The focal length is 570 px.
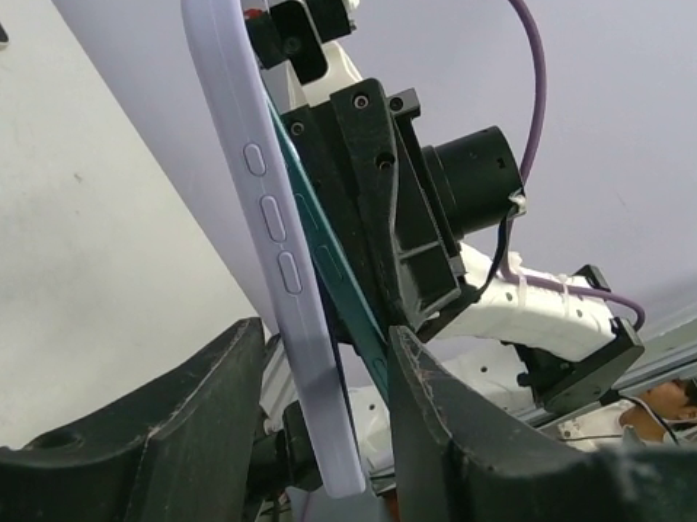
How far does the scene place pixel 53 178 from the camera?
606mm

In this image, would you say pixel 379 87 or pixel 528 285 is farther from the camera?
pixel 528 285

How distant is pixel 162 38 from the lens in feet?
2.63

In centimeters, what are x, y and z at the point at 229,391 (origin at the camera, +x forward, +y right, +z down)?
(10.8, -2.3, 2.5)

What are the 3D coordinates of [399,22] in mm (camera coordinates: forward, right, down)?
(771, 68, -320)

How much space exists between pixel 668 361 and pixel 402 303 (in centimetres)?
78.8

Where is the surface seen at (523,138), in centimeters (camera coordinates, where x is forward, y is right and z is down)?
(81.2, 24.6, -17.2)

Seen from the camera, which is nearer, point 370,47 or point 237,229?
point 370,47

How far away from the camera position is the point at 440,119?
0.81 meters

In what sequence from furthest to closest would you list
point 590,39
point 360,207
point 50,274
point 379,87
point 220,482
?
point 590,39, point 50,274, point 379,87, point 360,207, point 220,482

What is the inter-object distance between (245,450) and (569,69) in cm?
78.9

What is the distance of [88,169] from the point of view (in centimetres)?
66.6

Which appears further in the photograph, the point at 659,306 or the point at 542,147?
the point at 659,306

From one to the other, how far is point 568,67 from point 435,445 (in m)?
0.81

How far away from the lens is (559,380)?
0.53 m

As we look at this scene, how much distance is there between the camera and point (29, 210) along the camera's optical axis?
55.4 cm

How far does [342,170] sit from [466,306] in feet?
0.64

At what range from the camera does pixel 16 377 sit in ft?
1.49

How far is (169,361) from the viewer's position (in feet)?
2.08

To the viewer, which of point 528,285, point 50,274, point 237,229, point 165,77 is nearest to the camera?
point 528,285

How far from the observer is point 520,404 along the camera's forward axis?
55.2cm

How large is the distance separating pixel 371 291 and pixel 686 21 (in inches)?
30.66

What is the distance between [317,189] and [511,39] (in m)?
0.65
